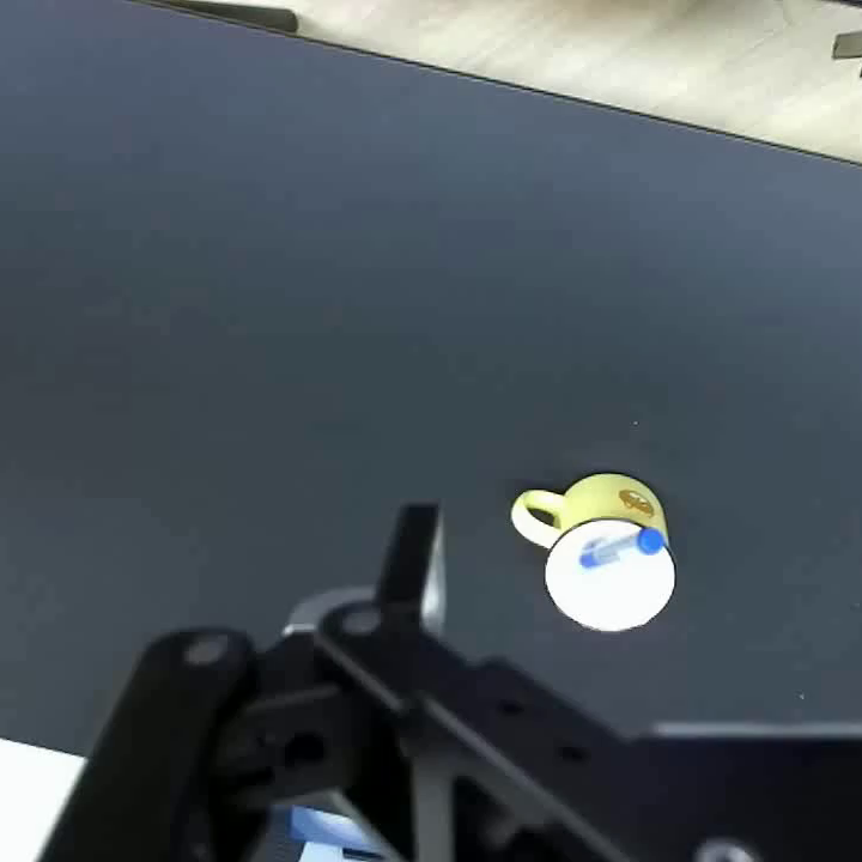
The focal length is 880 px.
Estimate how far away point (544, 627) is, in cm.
75.9
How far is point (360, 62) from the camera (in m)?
0.583
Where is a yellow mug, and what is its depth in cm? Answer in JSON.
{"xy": [607, 495], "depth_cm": 64.8}
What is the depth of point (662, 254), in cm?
61.9
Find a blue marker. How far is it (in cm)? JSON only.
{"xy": [644, 542], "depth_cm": 58.5}
